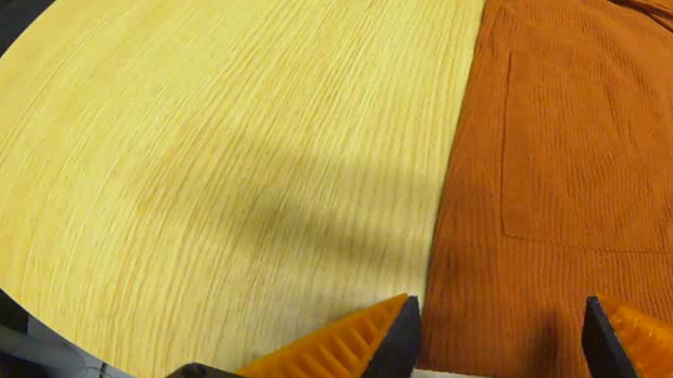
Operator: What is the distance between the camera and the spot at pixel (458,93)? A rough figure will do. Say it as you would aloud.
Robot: Twenty-two centimetres
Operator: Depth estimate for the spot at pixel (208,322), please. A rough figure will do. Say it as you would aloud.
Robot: Sixteen centimetres
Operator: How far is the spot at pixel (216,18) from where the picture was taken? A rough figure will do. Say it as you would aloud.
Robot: Twenty-four centimetres
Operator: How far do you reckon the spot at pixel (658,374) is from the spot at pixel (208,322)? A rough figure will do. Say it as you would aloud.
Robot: Sixteen centimetres
